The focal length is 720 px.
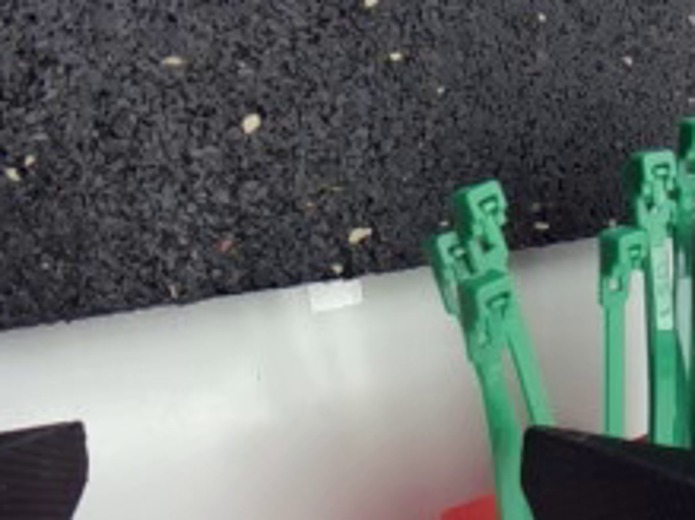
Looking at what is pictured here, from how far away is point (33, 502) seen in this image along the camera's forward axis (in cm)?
8.3

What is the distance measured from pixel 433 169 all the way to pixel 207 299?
6.8 centimetres

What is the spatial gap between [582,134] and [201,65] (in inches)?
4.51

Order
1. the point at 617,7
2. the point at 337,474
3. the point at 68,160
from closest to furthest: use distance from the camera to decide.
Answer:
1. the point at 68,160
2. the point at 337,474
3. the point at 617,7

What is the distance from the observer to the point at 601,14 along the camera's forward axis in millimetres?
211

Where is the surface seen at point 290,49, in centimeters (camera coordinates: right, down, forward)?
(-1.4, -5.1, 17.1)

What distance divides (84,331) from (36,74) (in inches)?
2.39

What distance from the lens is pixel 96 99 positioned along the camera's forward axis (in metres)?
0.153

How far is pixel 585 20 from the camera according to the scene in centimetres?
20.8

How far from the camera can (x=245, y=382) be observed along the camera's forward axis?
180 millimetres

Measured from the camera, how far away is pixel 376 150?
7.11 inches

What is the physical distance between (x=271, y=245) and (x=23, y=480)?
98 millimetres

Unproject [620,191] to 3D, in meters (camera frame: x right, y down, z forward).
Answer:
(0.086, -0.021, 0.214)

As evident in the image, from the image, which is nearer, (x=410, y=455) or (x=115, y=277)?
(x=115, y=277)

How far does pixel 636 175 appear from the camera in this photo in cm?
13.0

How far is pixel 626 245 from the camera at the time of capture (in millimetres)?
127

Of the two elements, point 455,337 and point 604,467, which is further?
point 455,337

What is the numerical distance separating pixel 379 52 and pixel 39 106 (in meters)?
0.085

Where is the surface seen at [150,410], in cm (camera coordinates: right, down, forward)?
(-4.8, 3.7, 17.0)

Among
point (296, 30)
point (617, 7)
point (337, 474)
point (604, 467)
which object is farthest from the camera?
point (617, 7)

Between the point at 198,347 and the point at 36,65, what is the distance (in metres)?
0.078

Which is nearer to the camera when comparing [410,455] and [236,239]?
[236,239]

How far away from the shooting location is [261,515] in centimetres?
18.4
